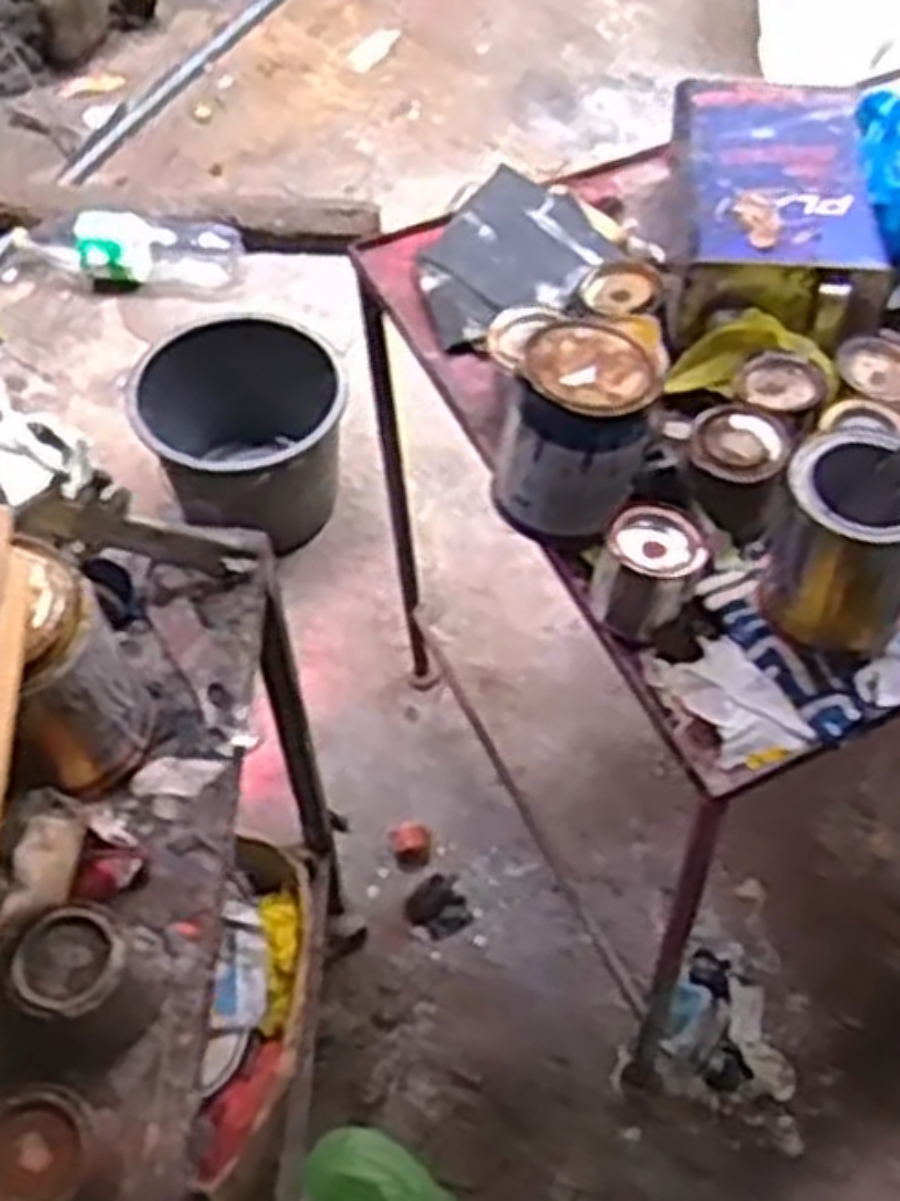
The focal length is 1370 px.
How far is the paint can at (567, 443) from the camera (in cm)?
101.3
